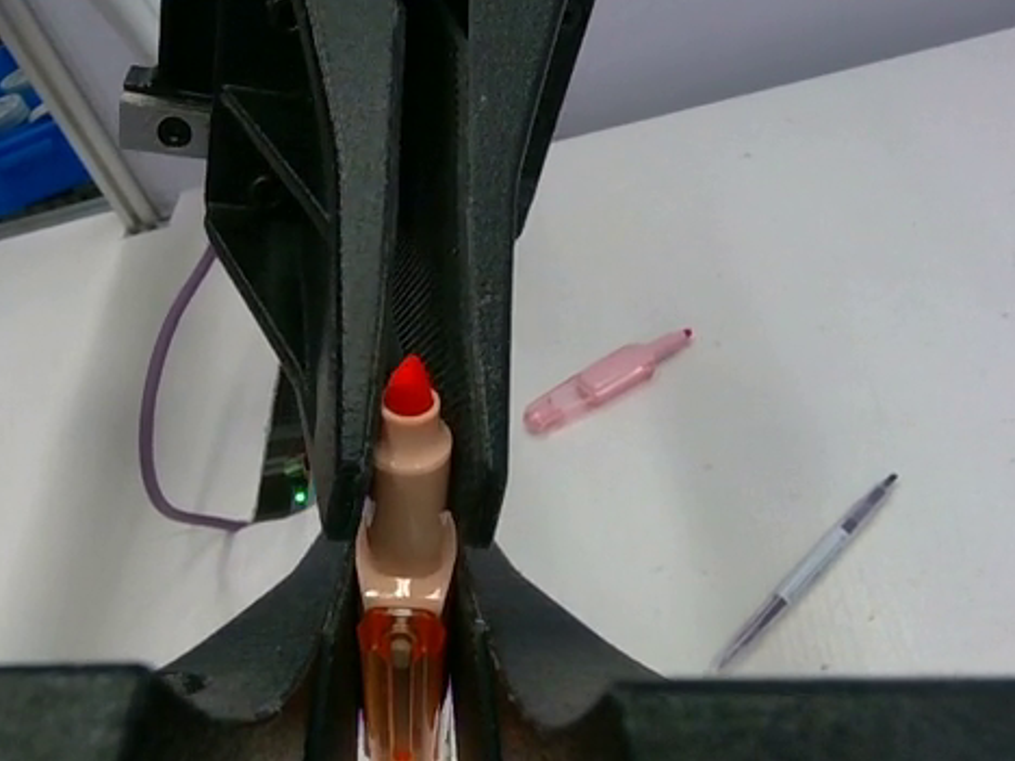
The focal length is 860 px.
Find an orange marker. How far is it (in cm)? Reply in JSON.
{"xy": [406, 547], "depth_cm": 10.6}
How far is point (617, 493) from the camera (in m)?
0.472
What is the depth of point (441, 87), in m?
0.103
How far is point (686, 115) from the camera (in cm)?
68.5
